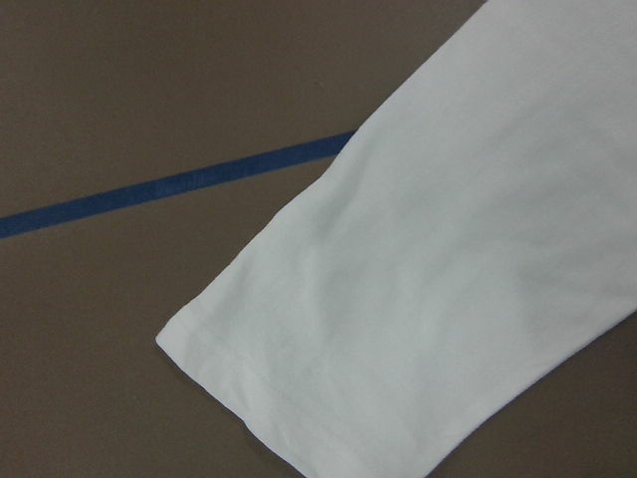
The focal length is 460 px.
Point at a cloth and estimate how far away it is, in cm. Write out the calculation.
Position in the image: (459, 253)
Opposite edges: (356, 133), (575, 351)
Apparent span = √((575 − 356)² + (351 − 133)²) = 309 px
True span ≈ 14.6 cm
Distance from the camera = focal length × true span / apparent span = 460 × 14.6 / 309 = 21.7 cm
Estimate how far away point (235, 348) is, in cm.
21.6
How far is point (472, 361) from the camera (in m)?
0.216
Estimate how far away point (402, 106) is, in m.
0.231
